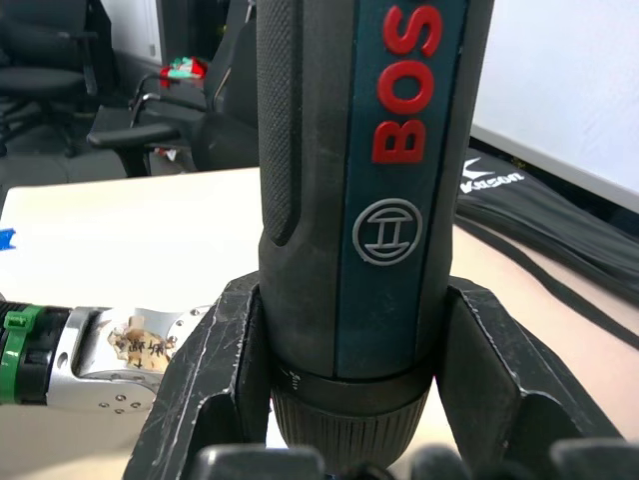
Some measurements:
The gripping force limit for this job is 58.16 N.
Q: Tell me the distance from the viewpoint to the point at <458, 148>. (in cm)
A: About 6.3 centimeters.
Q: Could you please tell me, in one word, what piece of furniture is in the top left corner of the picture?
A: Chair
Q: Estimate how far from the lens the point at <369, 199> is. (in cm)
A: About 6.1 centimeters.
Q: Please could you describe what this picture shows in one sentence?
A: A dark gripper holds a black and teal Bosch tool upright over a pale table, with office chairs in the background.
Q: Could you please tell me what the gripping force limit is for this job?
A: The gripping force limit is 58.16 N.
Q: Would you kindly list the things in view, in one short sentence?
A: In view are a Bosch tool held between dark gripper fingers, a pale table, office chairs, a black bag or cloth with white lettering, and a silver device with a green clip.
